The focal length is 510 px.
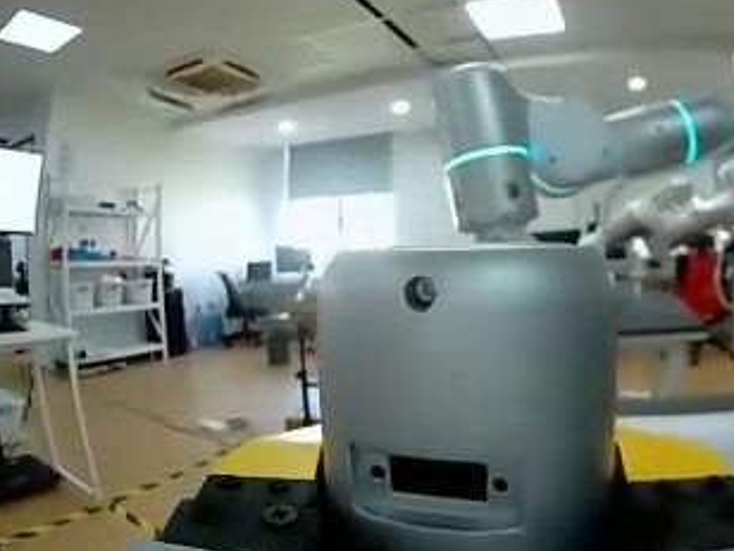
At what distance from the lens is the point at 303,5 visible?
296.6 cm

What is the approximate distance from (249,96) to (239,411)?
3.069 meters

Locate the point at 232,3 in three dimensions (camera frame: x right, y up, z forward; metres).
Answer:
(-0.956, 1.689, 2.856)

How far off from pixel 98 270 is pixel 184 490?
3.206 metres

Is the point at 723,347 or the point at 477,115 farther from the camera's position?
the point at 723,347

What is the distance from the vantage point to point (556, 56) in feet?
11.722

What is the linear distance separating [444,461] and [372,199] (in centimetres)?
569.5

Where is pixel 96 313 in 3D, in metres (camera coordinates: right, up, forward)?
(-2.483, -0.403, 4.126)

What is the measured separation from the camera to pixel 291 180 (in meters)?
6.094

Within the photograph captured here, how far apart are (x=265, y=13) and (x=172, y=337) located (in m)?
3.460

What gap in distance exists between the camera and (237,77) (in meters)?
4.164

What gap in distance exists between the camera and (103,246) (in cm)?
466.3

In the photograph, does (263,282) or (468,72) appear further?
(263,282)

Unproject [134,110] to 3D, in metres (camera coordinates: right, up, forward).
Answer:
(-2.616, 1.658, 4.901)

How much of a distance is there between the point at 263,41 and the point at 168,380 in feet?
9.300

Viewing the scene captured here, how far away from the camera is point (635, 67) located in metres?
3.534

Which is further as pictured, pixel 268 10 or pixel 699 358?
pixel 699 358

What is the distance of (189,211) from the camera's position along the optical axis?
220.72 inches

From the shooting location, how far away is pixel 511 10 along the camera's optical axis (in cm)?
291.5

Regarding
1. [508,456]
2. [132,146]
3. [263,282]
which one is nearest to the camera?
[508,456]

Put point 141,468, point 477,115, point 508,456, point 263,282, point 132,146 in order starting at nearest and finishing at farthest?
point 508,456, point 477,115, point 141,468, point 132,146, point 263,282

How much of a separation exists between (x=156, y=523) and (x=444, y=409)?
6.966ft

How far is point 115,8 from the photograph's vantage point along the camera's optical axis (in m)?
2.752
